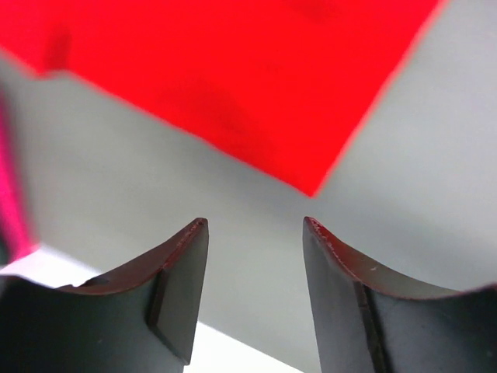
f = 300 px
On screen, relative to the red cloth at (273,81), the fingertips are lower.
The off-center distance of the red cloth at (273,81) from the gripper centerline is 1.1 cm to the right.
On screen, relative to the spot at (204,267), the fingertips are higher.
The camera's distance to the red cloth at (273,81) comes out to 17.7 cm.
